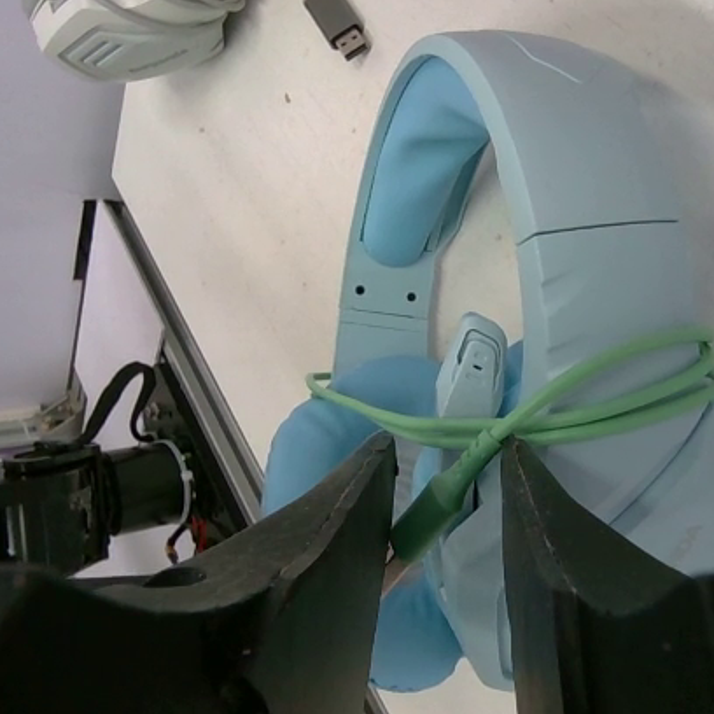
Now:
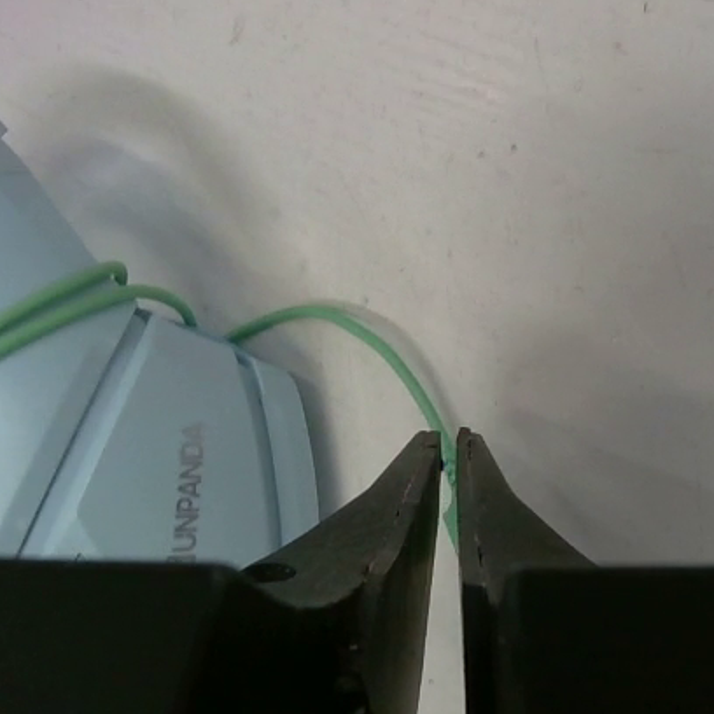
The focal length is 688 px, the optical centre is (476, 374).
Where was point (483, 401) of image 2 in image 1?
out of view
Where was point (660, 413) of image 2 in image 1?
out of view
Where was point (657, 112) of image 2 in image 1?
out of view
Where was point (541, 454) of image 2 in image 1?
out of view
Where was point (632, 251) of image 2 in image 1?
out of view
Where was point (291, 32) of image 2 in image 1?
out of view
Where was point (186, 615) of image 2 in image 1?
on the gripper
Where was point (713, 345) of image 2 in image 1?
out of view
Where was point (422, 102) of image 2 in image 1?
out of view
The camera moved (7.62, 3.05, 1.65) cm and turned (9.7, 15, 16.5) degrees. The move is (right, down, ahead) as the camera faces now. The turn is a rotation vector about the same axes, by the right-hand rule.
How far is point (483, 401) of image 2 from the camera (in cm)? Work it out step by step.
Same point in image 1: out of view, so can't triangulate
Depth ~ 17.7 cm
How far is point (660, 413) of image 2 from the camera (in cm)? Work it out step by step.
Same point in image 1: out of view, so can't triangulate
Depth ~ 15.5 cm
